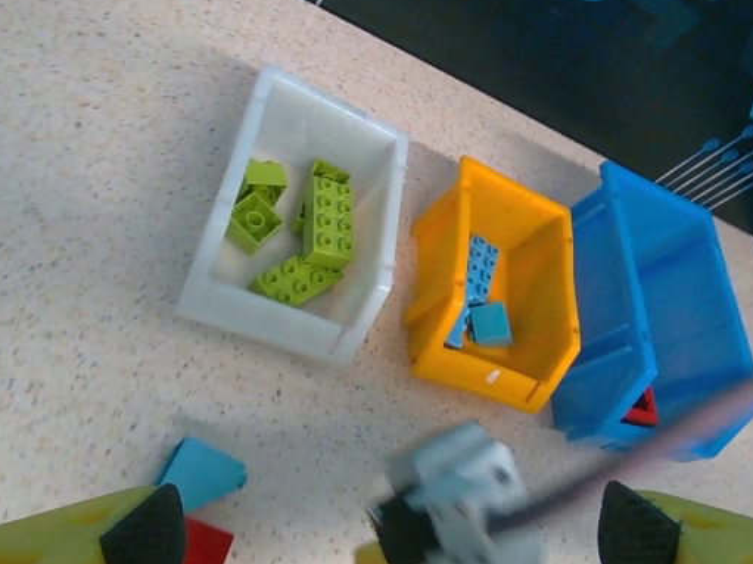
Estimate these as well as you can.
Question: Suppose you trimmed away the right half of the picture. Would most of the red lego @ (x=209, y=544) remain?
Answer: yes

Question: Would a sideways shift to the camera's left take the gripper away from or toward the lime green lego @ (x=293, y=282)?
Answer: toward

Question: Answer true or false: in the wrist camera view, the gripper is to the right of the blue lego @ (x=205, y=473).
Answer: true

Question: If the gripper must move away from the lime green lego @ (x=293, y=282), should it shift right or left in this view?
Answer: right

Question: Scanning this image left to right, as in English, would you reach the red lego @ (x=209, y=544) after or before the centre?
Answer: before

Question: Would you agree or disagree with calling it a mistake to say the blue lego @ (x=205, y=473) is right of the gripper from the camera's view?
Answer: agree

